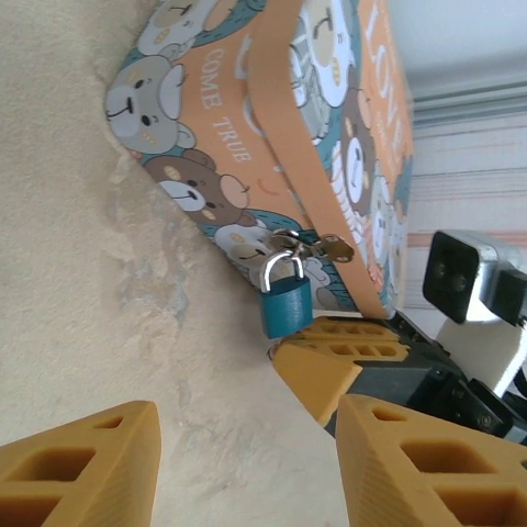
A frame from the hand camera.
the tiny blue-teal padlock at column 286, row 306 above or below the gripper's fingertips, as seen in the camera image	Above.
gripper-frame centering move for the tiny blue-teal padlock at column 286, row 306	17 mm to the right and 32 mm down.
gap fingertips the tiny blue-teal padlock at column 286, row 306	105 mm.
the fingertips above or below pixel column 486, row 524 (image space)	Above.
